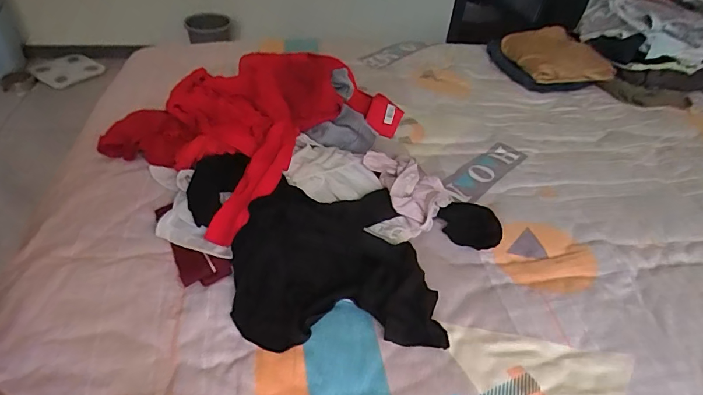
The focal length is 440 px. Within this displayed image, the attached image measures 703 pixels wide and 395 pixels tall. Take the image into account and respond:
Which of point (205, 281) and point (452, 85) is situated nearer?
point (205, 281)

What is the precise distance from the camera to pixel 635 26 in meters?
0.994

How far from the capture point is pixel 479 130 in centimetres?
93.6

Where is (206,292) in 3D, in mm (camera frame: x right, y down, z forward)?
(-198, 130, 599)

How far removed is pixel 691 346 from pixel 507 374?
0.265m

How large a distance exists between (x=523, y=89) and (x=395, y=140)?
39.1 cm

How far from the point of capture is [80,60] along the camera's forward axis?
2.437m

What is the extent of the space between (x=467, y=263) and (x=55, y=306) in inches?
21.90

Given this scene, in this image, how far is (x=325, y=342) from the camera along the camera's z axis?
55.6 centimetres

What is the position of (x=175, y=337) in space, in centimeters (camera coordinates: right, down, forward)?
(-21.9, 17.5, 54.6)

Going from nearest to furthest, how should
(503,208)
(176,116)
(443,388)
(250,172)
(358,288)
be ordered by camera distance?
(443,388) < (358,288) < (250,172) < (503,208) < (176,116)

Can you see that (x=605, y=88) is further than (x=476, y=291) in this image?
Yes

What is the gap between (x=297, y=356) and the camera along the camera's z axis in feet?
1.752

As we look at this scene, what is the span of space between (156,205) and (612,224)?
0.757m

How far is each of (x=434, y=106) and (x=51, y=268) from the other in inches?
31.23

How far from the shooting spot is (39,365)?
0.485 metres

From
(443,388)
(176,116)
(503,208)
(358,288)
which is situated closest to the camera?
(443,388)

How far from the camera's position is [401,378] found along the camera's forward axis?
1.704 feet

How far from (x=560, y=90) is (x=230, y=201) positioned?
2.802ft

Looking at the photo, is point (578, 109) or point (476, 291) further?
point (578, 109)

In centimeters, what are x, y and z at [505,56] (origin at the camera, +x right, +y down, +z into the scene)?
(40.1, -36.6, 113.9)

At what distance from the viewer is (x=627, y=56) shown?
101.0 centimetres

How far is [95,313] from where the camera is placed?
1.804 feet
